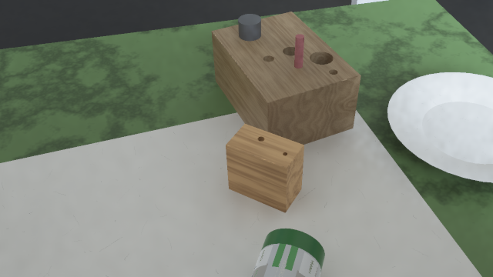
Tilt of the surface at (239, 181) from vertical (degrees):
0 deg
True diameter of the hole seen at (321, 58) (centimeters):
2.4 centimetres
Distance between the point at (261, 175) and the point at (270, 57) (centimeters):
14.4 centimetres
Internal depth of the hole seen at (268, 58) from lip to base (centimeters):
0.4 centimetres
